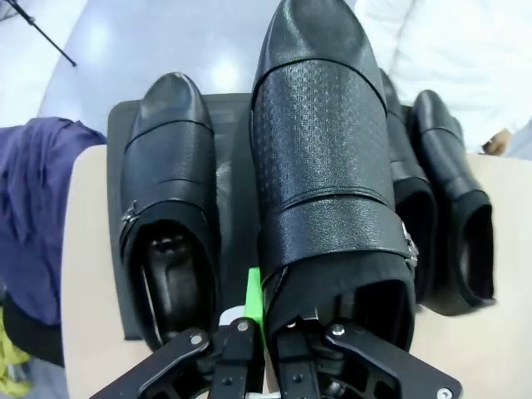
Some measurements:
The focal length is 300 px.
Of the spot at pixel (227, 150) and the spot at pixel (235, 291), the spot at pixel (227, 150) is higher.
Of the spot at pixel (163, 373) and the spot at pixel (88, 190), the spot at pixel (163, 373) is higher.
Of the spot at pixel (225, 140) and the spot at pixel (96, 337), the spot at pixel (225, 140) is higher.
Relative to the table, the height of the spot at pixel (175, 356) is 28cm.
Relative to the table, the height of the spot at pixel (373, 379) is 29cm.
